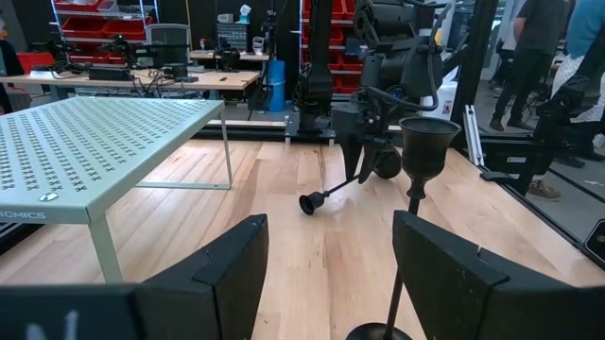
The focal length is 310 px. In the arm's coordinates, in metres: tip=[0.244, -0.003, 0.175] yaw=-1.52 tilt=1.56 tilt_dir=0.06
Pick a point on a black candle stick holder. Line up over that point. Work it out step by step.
Black candle stick holder: at (325, 193)
Going straight down, the gripper lands: below the image
Offset right in the image ≈ 0.024 m
Offset up in the image ≈ 0.327 m
Image right, in the arm's axes = (cos(yaw), sin(yaw)) = (cos(-1.52), sin(-1.52)) = (0.051, -0.999)
Image up, in the arm's axes = (-sin(yaw), cos(yaw)) = (0.999, 0.051)
Move = offset right × image right + offset up × image up = 0.024 × (0.051, -0.999) + 0.327 × (0.999, 0.051) = (0.328, -0.007) m
Goal = tip + move = (0.244, -0.003) + (0.328, -0.007) = (0.572, -0.010) m
Length of the move = √(0.328² + (-0.007)²) = 0.328 m
Already lined up (within 0.02 m)? 0.328 ≥ 0.02, so no
